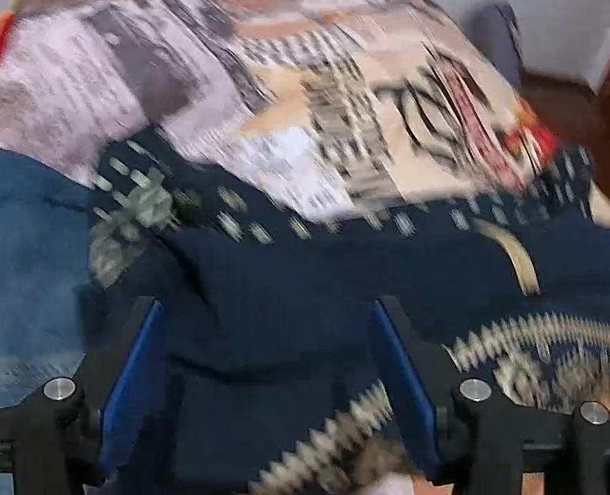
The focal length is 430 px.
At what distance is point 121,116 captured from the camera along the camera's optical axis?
1.227 ft

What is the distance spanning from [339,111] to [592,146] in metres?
1.646

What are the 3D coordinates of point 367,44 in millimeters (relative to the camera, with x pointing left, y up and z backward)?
(-81, 247, -483)

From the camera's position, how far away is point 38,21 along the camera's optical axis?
34.5 cm

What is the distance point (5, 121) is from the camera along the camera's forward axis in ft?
1.050

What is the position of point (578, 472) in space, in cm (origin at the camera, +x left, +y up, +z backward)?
(-4.8, -4.1, -5.7)

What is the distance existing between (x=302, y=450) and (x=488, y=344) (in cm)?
11.6

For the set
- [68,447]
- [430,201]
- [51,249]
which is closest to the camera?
[68,447]

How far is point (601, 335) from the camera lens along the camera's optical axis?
231 mm

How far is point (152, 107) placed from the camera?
393 mm

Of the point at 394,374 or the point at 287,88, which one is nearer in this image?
the point at 394,374

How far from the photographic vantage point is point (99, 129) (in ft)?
1.192

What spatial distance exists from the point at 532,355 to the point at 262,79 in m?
0.399

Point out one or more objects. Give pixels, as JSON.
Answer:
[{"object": "navy garment", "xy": [336, 293]}]

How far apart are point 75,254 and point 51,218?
2.7cm

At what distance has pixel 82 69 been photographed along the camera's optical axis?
1.170 ft

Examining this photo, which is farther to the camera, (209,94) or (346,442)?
(209,94)

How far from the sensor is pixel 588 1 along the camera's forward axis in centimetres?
136.6
